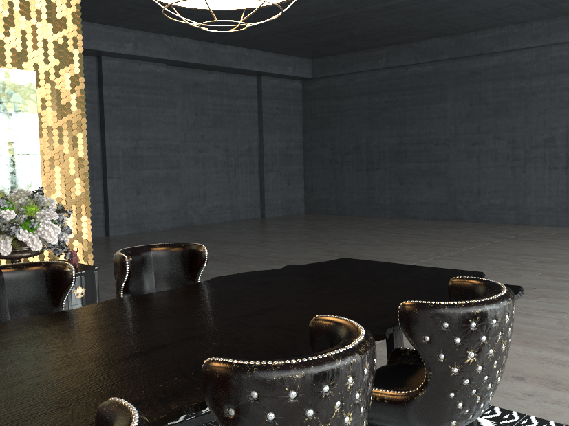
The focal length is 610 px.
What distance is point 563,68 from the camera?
12672 millimetres

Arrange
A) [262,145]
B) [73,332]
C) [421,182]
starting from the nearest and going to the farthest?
[73,332] → [421,182] → [262,145]

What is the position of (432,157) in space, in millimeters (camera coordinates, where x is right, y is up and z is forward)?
(3596, 1347, 14856)

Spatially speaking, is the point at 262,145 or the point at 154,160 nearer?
the point at 154,160

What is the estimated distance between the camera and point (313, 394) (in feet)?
4.25

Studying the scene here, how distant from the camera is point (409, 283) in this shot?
9.66ft

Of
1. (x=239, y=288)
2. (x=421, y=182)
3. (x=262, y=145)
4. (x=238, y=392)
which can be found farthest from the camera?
(x=262, y=145)

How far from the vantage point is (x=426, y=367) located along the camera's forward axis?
183cm

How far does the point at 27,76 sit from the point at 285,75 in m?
11.9

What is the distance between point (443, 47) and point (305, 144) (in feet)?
16.1

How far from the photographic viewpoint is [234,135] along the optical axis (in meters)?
15.8

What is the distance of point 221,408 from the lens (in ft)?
4.32

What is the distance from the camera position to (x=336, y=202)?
16935 millimetres

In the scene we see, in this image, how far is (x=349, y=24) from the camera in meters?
12.7

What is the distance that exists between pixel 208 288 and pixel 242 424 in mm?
1665

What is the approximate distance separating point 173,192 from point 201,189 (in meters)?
0.89

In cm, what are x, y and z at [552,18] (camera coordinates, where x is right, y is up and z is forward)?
(552, 400, 1258)

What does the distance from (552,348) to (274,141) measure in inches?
492

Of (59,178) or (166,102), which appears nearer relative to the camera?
(59,178)

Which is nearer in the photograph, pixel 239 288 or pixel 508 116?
pixel 239 288

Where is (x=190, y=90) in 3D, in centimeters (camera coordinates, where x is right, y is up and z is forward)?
(-228, 296, 1470)

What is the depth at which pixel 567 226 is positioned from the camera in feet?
42.2

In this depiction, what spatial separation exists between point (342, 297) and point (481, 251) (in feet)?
25.6
